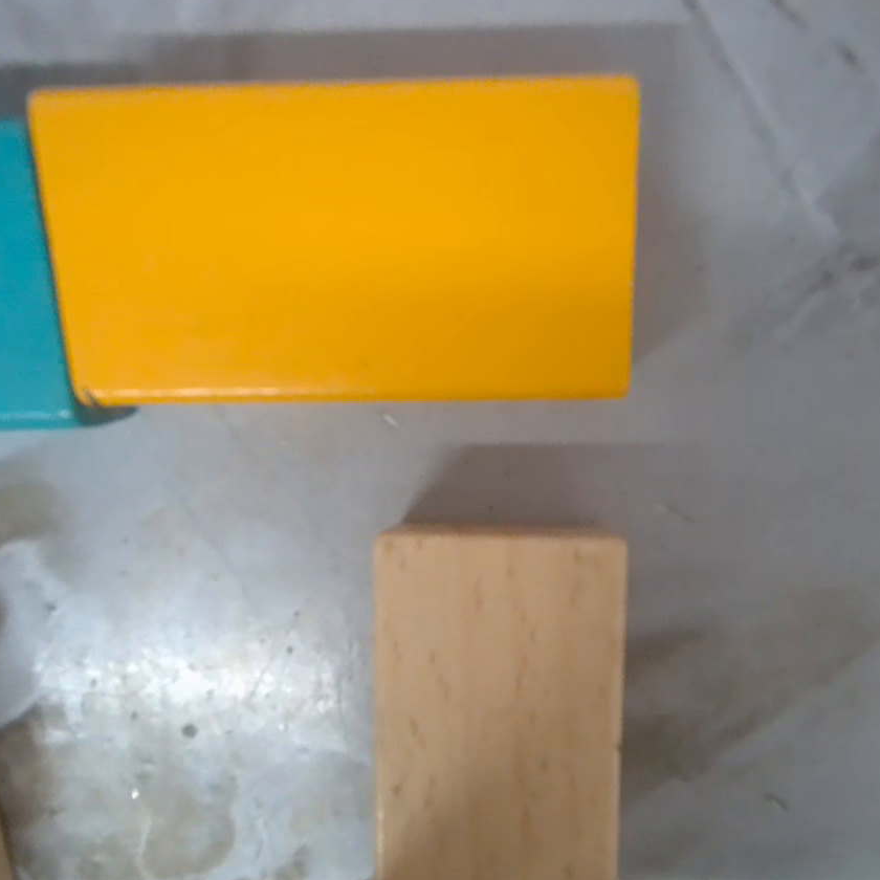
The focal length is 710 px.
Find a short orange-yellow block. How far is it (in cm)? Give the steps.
Position in the image: (359, 240)
Endpoints: (51, 247), (634, 236)
Apparent size = √((634 − 51)² + (247 − 236)²) = 583 px
Physical size ≈ 6.0 cm
Distance = focal length × physical size / apparent size = 710 × 6.0 / 583 = 7.3 cm
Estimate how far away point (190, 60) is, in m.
0.081
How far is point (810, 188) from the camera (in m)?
0.082
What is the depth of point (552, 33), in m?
0.079
